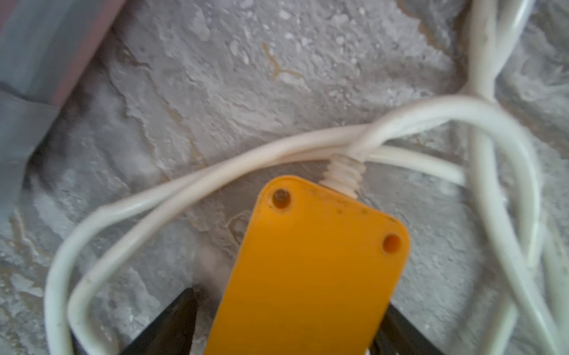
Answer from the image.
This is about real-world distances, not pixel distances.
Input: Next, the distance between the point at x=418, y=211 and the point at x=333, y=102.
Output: 5.7 cm.
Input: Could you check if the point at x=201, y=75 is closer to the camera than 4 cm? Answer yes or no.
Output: No.
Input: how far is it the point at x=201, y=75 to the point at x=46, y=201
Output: 8.4 cm.
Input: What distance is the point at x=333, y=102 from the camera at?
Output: 7.9 cm.
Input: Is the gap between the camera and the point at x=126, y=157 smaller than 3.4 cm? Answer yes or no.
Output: No.
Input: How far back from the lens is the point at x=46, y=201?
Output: 8.6 cm.
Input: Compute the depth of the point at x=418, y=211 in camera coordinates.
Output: 8.5 cm.
